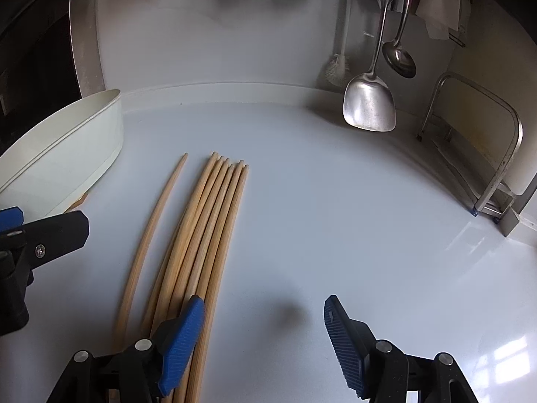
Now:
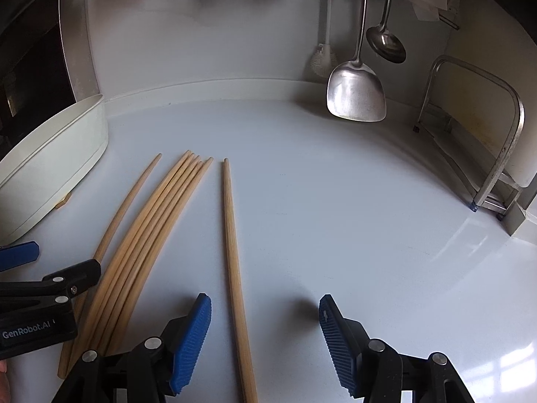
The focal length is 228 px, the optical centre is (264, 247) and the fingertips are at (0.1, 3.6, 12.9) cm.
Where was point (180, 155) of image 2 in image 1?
[207, 156]
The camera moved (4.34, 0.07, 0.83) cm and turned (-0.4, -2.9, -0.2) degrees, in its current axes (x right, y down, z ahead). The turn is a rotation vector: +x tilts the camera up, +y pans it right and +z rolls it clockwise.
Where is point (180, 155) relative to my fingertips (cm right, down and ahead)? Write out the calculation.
In image 1: (207, 156)
Lens distortion: too large to triangulate
Estimated depth: about 22.1 cm
Right of the camera: about -9.2 cm
Down from the camera: about -10.0 cm
Offset = (right, down, depth) - fingertips = (-9.2, -10.0, 22.1) - (0.1, 3.6, 12.9) = (-9.3, -13.6, 9.2) cm
Between the fingers? no
